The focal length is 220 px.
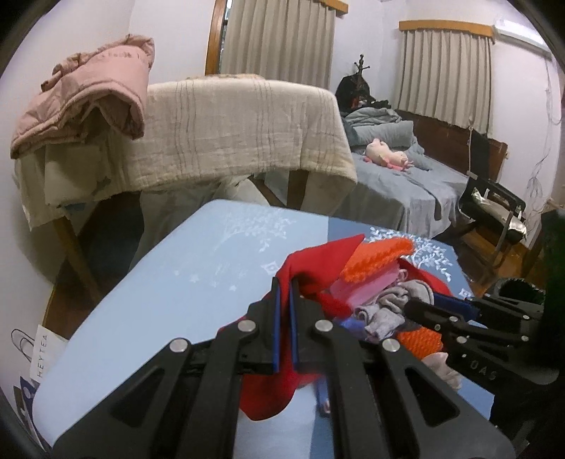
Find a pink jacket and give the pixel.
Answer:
(92,95)

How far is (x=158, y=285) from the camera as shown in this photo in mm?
255

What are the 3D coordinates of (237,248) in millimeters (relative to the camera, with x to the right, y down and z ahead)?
(-74, 26, 342)

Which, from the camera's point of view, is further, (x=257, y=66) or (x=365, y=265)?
(x=257, y=66)

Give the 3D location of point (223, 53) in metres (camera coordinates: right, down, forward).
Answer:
(-0.668, -1.973, 1.724)

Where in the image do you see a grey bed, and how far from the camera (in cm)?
(405, 184), 90.4 cm

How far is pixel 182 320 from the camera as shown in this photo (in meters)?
0.217

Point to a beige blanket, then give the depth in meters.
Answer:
[226,134], 0.510 meters

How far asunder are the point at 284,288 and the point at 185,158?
0.513m

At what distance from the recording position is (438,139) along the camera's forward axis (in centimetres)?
208.5

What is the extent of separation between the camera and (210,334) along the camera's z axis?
0.682 feet

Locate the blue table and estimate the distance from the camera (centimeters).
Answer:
(198, 282), 27.0 centimeters

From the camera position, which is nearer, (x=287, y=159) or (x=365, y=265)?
(x=365, y=265)

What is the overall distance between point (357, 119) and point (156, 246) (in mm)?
1835

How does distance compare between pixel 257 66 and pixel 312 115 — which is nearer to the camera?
pixel 312 115

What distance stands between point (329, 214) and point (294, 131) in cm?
30.9

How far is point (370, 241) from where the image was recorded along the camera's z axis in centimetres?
39.1

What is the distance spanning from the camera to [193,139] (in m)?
0.481

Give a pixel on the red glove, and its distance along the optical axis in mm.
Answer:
[303,268], 123 mm

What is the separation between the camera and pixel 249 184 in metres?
1.955

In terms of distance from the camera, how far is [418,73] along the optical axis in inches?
77.20

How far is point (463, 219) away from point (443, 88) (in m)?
1.949

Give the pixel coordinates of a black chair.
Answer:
(494, 208)
